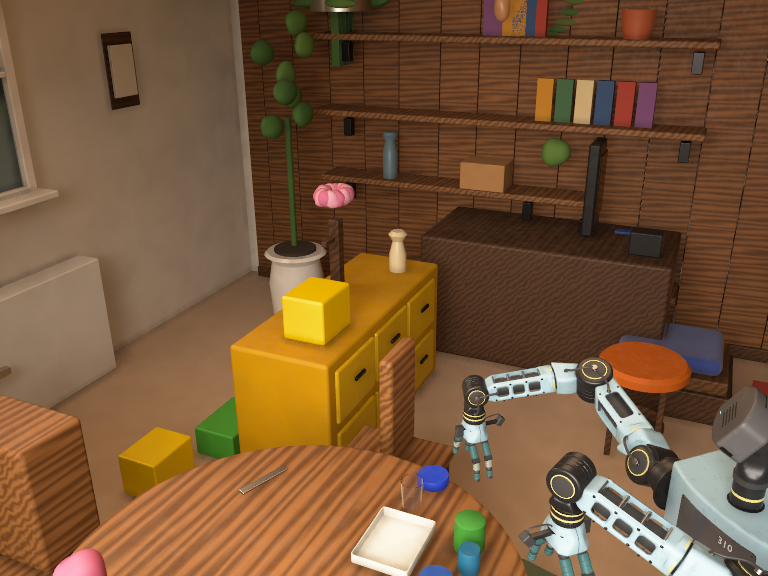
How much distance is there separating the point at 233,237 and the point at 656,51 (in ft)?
11.207

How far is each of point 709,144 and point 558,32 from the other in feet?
3.725

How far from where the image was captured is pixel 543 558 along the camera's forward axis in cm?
310.8

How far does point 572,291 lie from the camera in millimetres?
4311

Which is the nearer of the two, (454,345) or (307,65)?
(454,345)

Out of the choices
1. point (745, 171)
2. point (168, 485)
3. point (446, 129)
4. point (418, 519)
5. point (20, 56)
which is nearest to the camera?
point (418, 519)

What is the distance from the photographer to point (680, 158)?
4.274m

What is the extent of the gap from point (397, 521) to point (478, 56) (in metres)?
3.451

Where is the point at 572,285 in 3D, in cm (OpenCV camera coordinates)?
(110.9, -1.5, 429.7)

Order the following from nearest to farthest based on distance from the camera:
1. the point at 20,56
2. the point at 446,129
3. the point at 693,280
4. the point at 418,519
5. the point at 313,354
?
the point at 418,519, the point at 313,354, the point at 20,56, the point at 693,280, the point at 446,129

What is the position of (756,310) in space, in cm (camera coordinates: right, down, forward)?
(234.5, 14.2, 459.9)

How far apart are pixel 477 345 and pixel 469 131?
4.772ft

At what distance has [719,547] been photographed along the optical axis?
1.432 m

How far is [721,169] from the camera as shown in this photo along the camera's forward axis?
4.394 m

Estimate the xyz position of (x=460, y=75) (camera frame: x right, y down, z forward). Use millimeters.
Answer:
(508, -1410, 4847)

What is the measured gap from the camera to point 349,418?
3.497 meters

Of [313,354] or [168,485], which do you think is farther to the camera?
[313,354]

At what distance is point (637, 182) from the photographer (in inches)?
181.96

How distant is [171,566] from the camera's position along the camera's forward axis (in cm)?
200.0

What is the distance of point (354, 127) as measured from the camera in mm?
5131

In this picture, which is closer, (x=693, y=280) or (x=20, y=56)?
(x=20, y=56)

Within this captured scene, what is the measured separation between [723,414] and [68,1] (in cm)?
409.7

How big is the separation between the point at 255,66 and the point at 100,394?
2.643 metres
